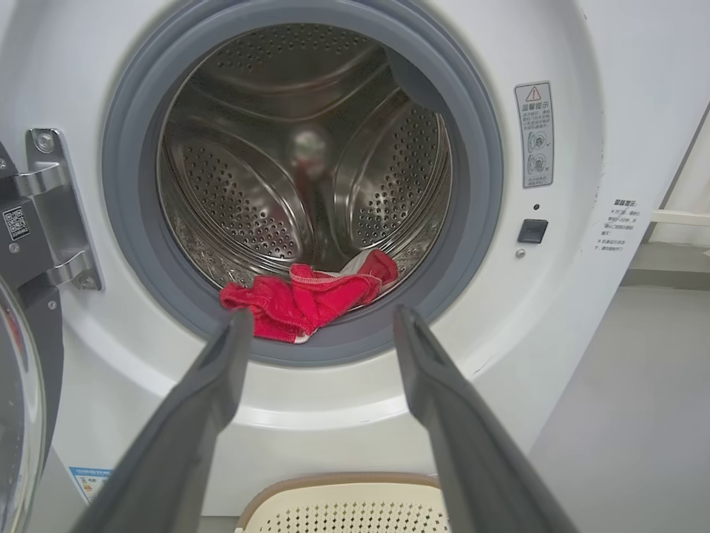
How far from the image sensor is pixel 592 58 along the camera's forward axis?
0.830 feet

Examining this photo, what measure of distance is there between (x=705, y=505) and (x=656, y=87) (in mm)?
721

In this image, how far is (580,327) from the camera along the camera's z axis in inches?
14.67

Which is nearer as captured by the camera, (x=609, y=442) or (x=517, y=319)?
(x=517, y=319)

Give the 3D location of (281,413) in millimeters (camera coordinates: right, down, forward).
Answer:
(-84, 168, 407)

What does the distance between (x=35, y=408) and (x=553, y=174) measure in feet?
1.292

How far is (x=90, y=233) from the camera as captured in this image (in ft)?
0.929

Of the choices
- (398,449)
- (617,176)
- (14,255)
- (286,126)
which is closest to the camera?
(14,255)

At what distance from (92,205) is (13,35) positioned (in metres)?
0.125

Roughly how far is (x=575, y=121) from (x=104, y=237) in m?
0.395

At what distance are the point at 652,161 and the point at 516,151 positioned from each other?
0.348ft

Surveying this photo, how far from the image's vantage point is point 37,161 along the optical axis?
24.4 cm

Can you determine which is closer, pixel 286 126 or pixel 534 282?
pixel 534 282

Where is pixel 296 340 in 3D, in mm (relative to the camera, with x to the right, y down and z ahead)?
(-65, 82, 393)

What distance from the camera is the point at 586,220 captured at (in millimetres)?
317

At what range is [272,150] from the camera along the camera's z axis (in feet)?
2.023

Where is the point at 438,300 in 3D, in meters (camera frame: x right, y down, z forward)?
(0.080, 0.033, 0.359)

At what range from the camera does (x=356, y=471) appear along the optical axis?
45.3cm

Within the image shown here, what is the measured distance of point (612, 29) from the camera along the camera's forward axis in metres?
0.244

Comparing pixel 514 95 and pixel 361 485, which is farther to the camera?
pixel 361 485

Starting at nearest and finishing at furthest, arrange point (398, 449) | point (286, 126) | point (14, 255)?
point (14, 255)
point (398, 449)
point (286, 126)

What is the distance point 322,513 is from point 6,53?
0.551 m

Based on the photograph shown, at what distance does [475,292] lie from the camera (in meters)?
0.363
